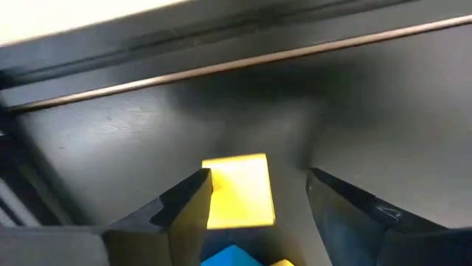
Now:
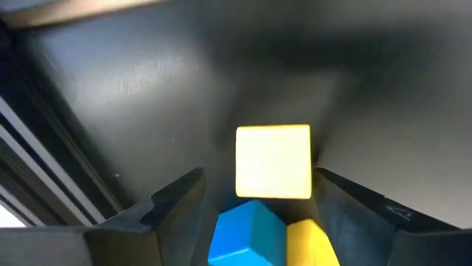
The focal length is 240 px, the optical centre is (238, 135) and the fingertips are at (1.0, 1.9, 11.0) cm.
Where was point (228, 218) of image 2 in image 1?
[210, 265]
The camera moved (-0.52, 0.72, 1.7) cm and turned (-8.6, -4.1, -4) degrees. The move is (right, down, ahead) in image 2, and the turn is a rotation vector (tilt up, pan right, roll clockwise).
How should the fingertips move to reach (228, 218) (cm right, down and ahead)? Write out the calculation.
Same point in image 1: (210, 265)
Lens distortion: small
Corrected for the turn = (210, 265) rotated by (8.6, 4.1, 4) degrees = (221, 219)
Parallax in x = 221 − 228 = -7 px, too small to triangulate
Depth ≈ 13.0 cm
Right of the camera = (x − centre x) × depth / focal length = (228 − 238) × 13.0 / 240 = -0.5 cm
Down from the camera = (y − centre y) × depth / focal length = (218 − 135) × 13.0 / 240 = 4.5 cm
Offset = (right, down, depth) − fingertips = (-0.5, 4.5, 13.0) − (1.0, 1.9, 11.0) = (-1.5, 2.6, 2.0) cm
If I closed now, would that point be between the fingertips? no
